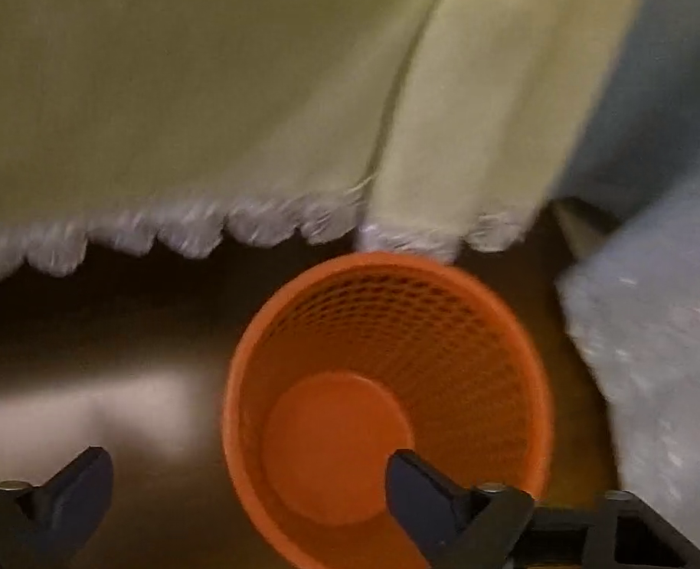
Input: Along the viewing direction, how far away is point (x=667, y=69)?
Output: 34.0 centimeters.
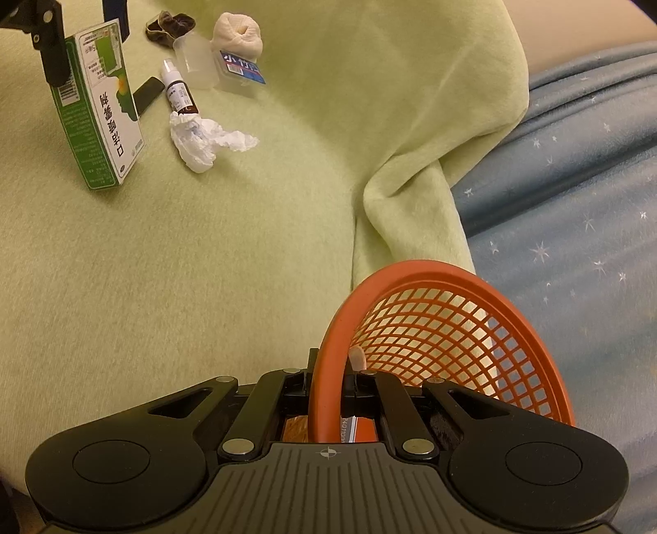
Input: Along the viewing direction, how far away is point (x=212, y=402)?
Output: 7.9 centimeters.
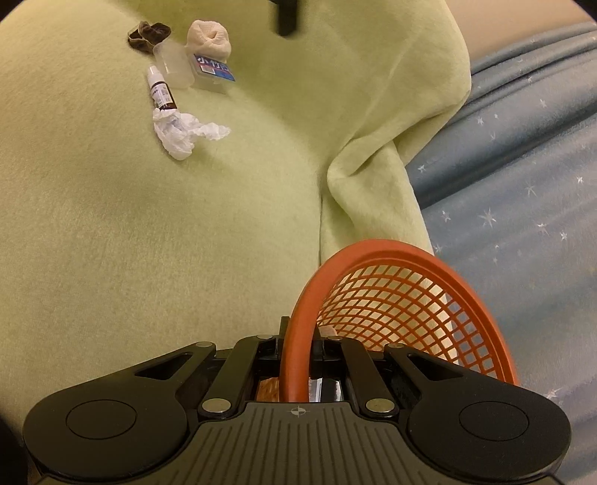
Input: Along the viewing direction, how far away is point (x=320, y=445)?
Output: 4.9 centimeters.
